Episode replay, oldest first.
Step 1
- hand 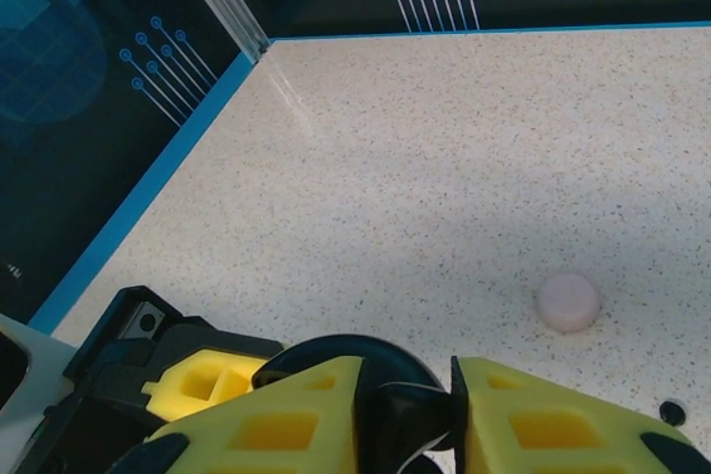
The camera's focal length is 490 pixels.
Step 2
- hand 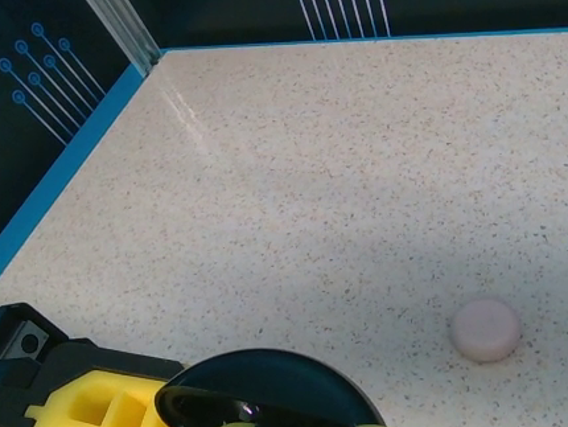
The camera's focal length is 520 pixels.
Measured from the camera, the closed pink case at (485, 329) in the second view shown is 15.1 inches away.
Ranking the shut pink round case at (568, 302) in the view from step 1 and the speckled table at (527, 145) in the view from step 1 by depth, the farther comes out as the speckled table.
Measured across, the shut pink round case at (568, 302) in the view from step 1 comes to 1.9 inches.
